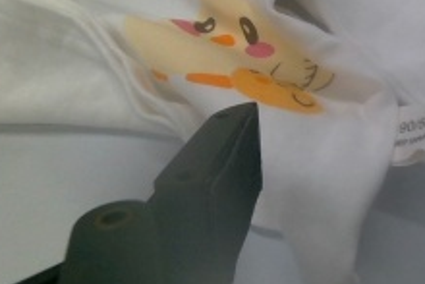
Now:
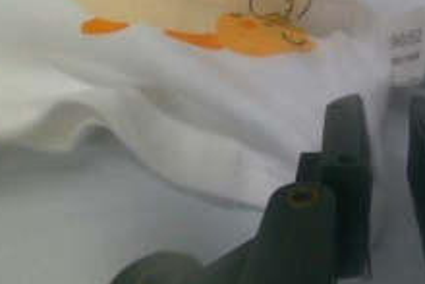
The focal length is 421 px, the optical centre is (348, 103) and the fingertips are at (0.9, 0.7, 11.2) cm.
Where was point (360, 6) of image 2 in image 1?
[381, 85]
